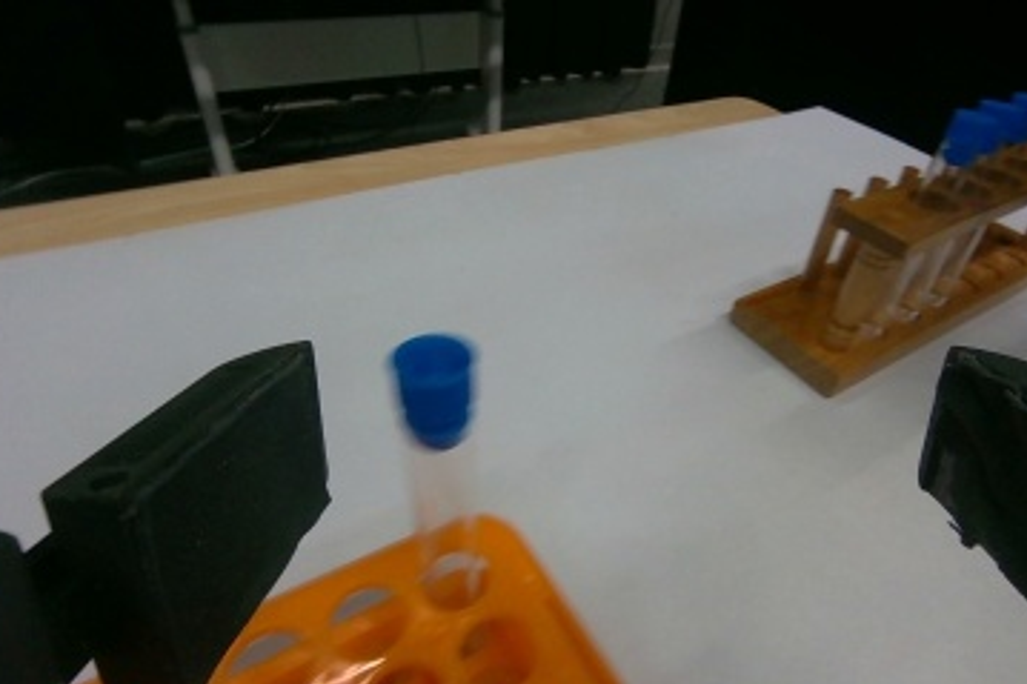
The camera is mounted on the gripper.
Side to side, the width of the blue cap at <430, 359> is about 1.3 cm.
